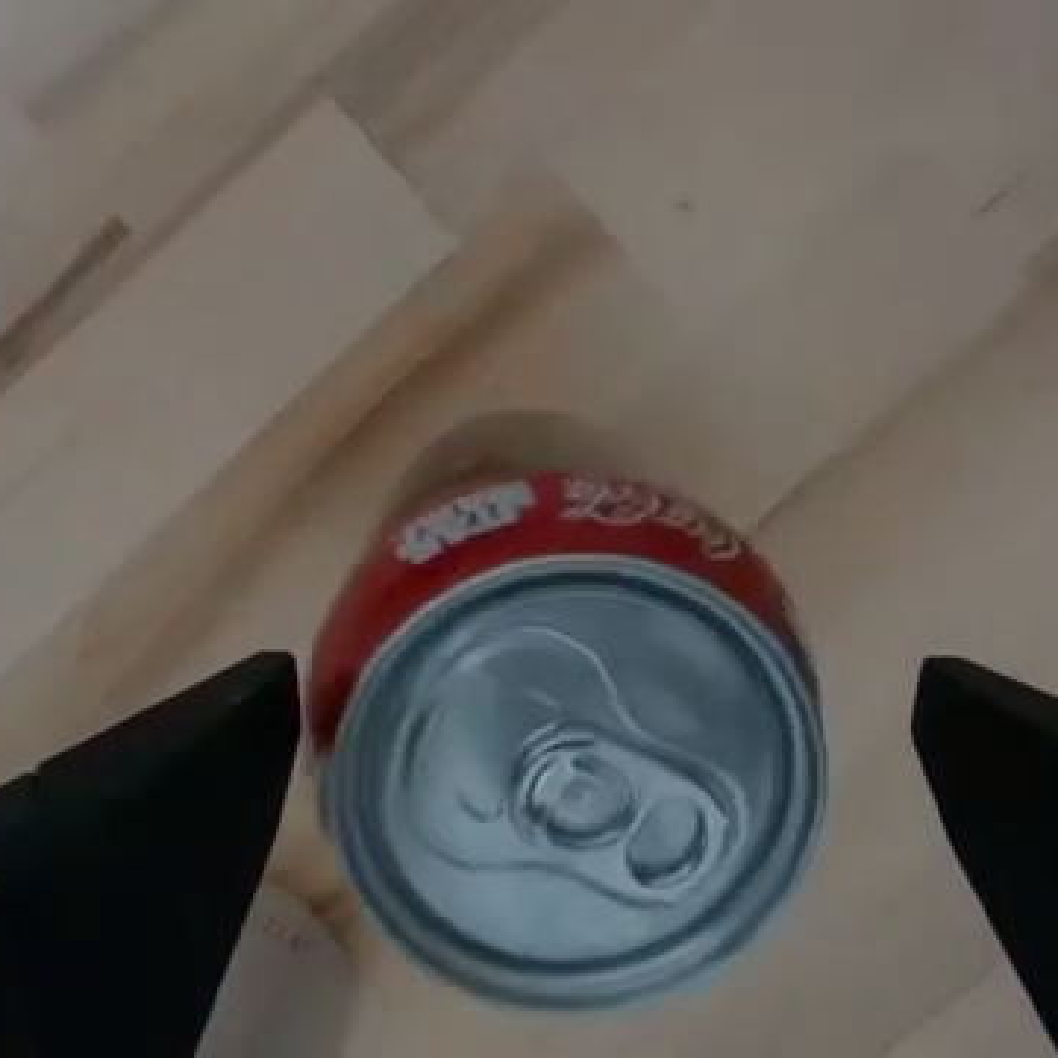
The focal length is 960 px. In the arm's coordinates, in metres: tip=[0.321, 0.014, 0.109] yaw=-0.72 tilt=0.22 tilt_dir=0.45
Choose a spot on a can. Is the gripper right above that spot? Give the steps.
Can: at (565, 724)
Going straight down, the gripper lands at: (617, 704)
Gap right in the picture ≈ -0.006 m
Gap up in the picture ≈ -0.001 m
Picture right, in the arm's axes = (cos(yaw), sin(yaw)) = (cos(-0.72), sin(-0.72)) = (0.752, -0.659)
Picture up, in the arm's axes = (-sin(yaw), cos(yaw)) = (0.659, 0.752)
Move = gap right × picture right + gap up × picture up = -0.006 × (0.752, -0.659) + (-0.001) × (0.659, 0.752) = (-0.005, 0.003) m
Target = tip + move = (0.321, 0.014) + (-0.005, 0.003) = (0.316, 0.017) m
Distance to move = √((-0.005)² + 0.003²) = 0.006 m
Lined up (within 0.02 m)? 0.006 < 0.02, so yes
